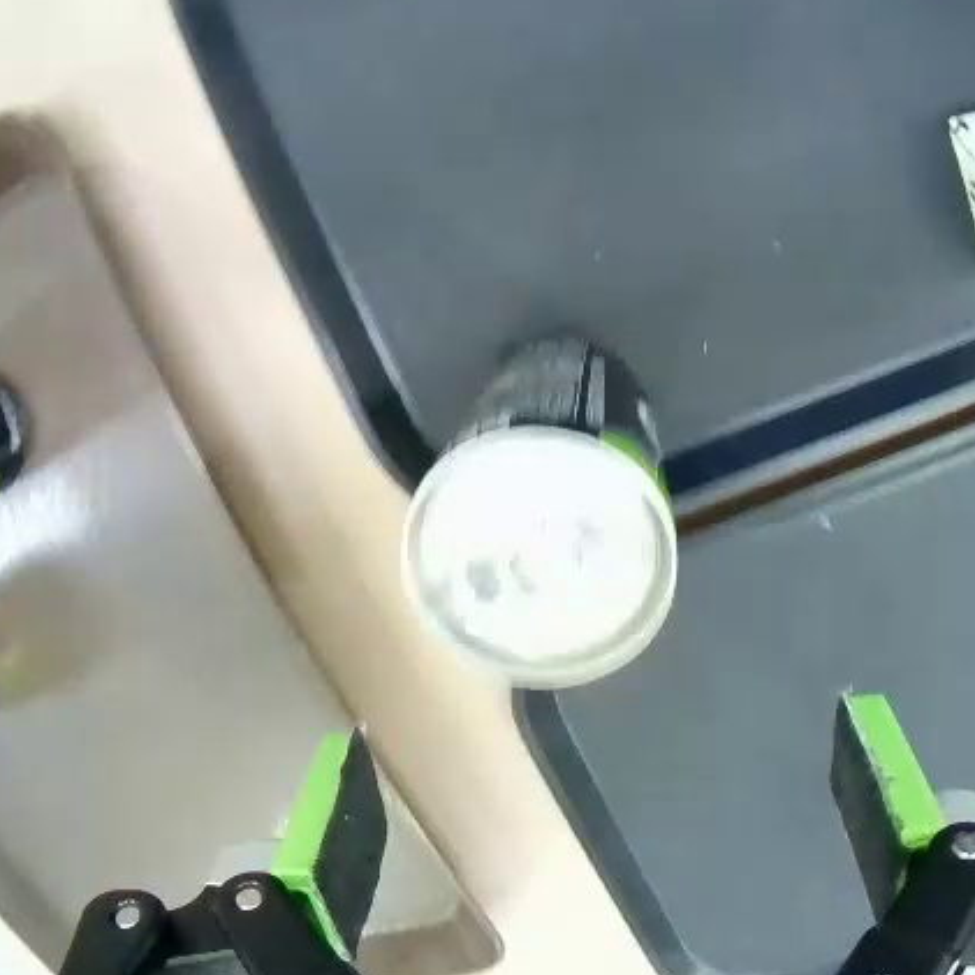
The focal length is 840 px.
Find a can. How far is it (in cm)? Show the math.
Position in the image: (538, 531)
Opposite edges: (450, 443), (672, 595)
Size in the image = √((672 − 450)² + (595 − 443)²) = 269 px
True size ≈ 5.0 cm
Depth = focal length × true size / size in the image = 840 × 5.0 / 269 = 15.6 cm
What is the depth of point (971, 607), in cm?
28.3
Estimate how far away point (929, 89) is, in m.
0.224
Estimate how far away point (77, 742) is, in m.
0.315
